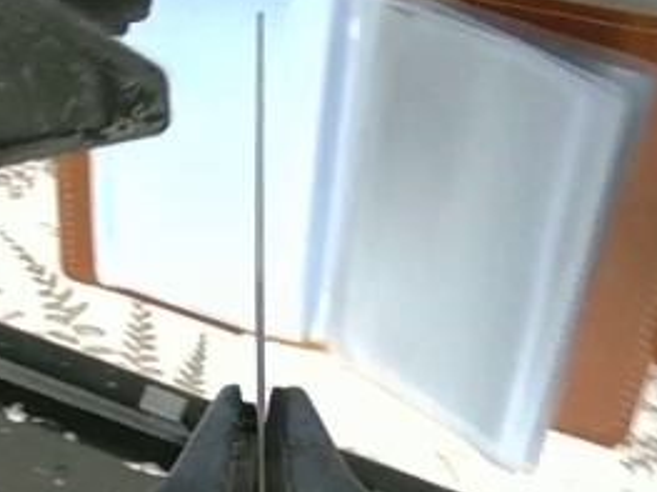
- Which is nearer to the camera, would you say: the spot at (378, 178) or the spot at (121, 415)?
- the spot at (378, 178)
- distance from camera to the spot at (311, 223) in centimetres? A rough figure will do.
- 27 cm
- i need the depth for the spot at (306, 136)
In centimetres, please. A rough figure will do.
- 25 cm
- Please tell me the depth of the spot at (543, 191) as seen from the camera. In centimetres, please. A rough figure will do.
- 22 cm
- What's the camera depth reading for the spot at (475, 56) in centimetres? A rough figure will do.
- 22 cm
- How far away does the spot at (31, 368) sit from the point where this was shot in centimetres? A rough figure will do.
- 34 cm
